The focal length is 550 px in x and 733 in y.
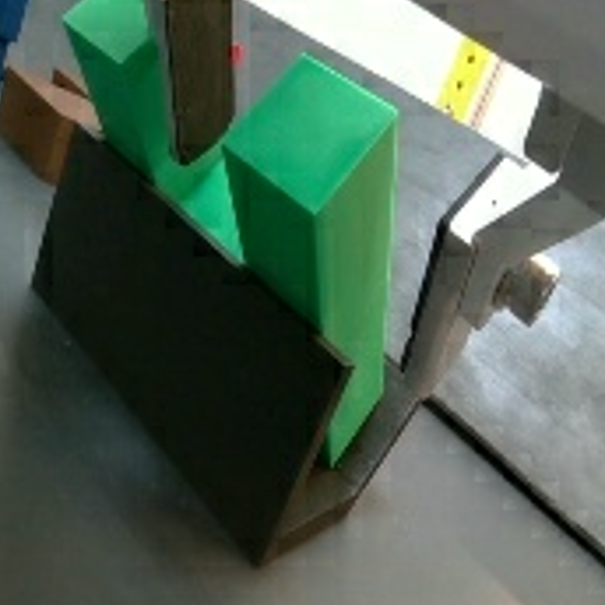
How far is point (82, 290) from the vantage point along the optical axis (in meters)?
0.182

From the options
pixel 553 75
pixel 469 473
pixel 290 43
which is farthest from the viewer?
pixel 290 43

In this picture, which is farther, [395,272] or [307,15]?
[307,15]

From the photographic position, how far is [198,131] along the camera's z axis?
159 mm

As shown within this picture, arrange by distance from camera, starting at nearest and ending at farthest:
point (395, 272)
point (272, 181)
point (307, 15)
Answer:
point (272, 181), point (395, 272), point (307, 15)

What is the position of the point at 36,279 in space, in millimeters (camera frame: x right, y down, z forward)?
(-96, -6, 195)

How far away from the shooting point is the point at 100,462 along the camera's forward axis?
0.464 feet

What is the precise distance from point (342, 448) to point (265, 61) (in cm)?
40.9

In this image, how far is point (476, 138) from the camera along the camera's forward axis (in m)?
0.476

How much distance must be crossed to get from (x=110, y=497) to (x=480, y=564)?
155mm

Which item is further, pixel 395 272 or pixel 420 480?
pixel 395 272

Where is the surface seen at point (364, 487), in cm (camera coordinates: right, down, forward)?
(2.2, 5.0, 19.8)

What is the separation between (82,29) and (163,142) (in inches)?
1.27

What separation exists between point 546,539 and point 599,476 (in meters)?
0.061

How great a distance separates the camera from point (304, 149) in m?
0.126

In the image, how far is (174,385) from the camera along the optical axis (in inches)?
6.32

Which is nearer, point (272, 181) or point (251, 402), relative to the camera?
point (272, 181)

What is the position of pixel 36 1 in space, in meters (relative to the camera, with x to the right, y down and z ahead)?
(-0.226, -0.192, 0.464)

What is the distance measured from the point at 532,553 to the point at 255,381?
7.20 inches

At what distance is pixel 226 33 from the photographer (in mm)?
150

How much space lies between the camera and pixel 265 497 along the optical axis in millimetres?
144

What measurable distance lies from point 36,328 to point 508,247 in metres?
0.146

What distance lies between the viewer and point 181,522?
141 millimetres
